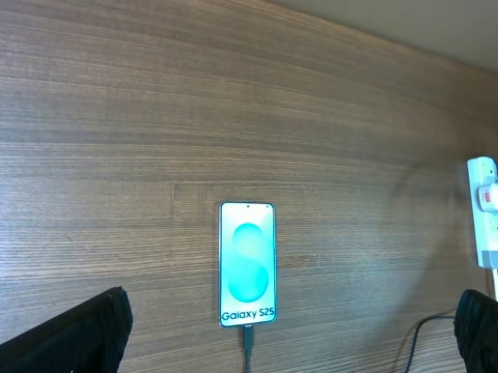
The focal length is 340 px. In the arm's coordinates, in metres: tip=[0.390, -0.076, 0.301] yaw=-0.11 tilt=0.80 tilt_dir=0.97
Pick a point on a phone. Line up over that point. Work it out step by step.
Phone: at (248, 260)
Going straight down, the gripper lands at: (171, 274)
Gap right in the image: about 0.087 m
Gap up in the image: about 0.016 m
Image right, in the arm's axes = (cos(yaw), sin(yaw)) = (cos(-0.11), sin(-0.11)) = (0.994, -0.110)
Image up, in the arm's axes = (-sin(yaw), cos(yaw)) = (0.110, 0.994)
Move = gap right * image right + gap up * image up = 0.087 * (0.994, -0.110) + 0.016 * (0.110, 0.994) = (0.088, 0.006) m
Target = tip + move = (0.390, -0.076) + (0.088, 0.006) = (0.478, -0.070) m
Distance to move = sqrt(0.088^2 + 0.006^2) = 0.088 m
Lined up already (within 0.02 m)? 0.088 >= 0.02, so no
